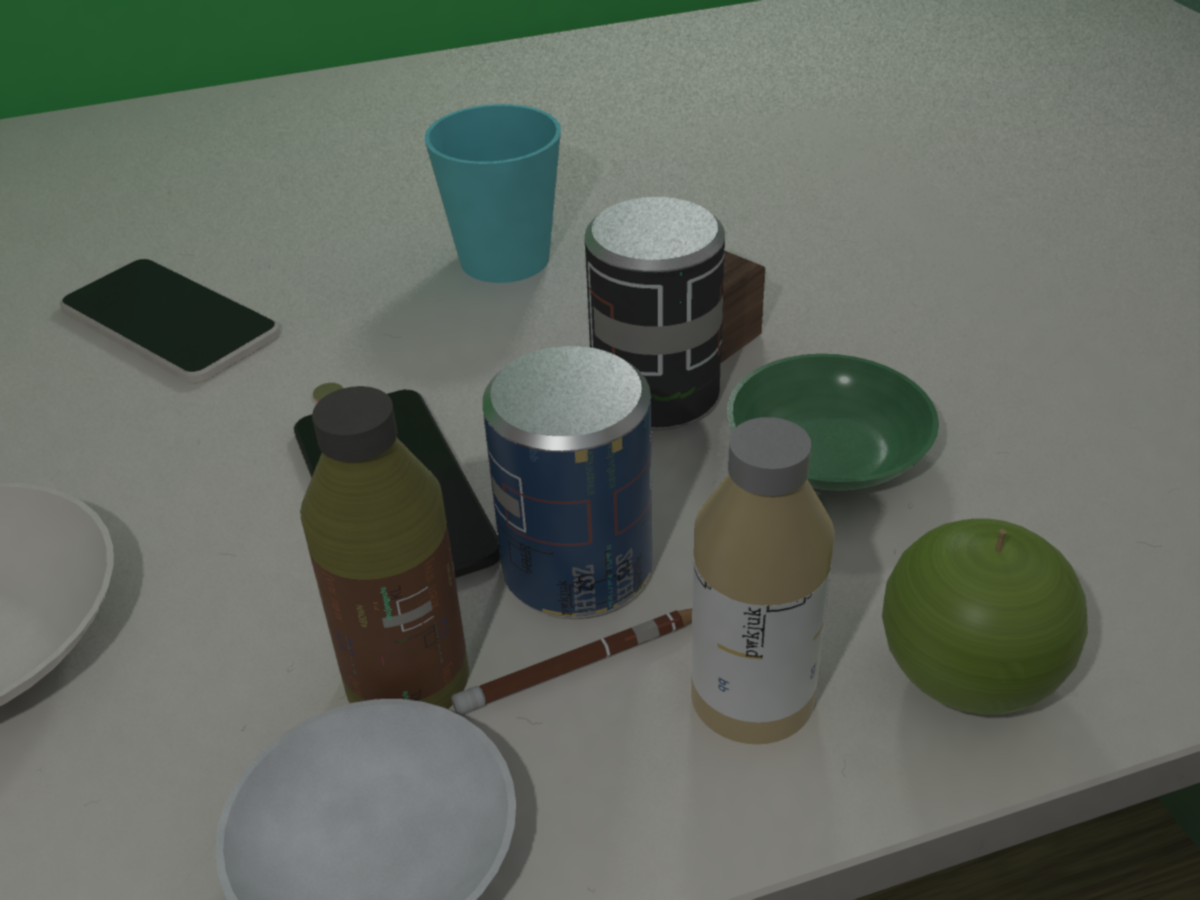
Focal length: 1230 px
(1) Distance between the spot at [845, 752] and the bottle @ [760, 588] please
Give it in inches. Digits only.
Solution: 4.0
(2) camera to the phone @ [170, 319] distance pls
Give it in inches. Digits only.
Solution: 30.7
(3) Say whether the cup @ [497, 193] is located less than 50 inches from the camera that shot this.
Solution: Yes
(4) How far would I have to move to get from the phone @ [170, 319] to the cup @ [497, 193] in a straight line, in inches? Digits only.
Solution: 8.8
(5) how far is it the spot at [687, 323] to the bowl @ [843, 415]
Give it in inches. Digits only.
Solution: 4.4
